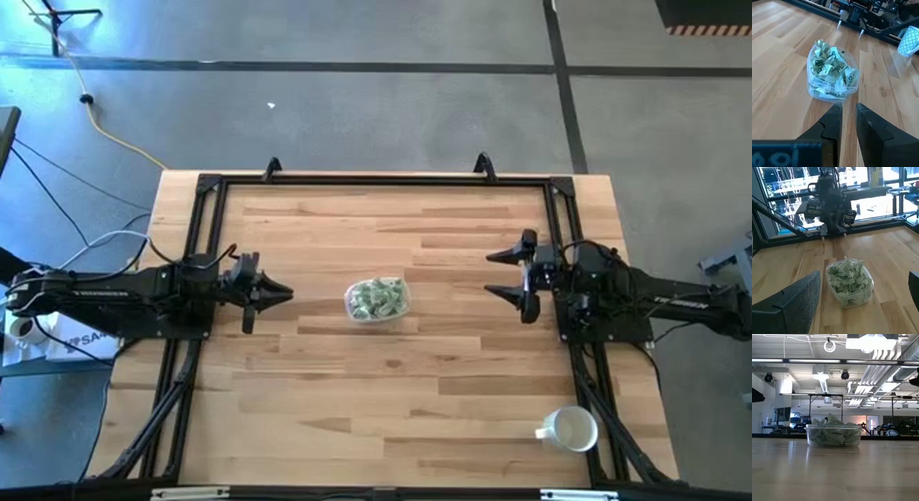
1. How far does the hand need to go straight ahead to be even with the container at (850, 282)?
19.2 cm
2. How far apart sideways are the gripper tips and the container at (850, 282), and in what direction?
left: 1.7 cm
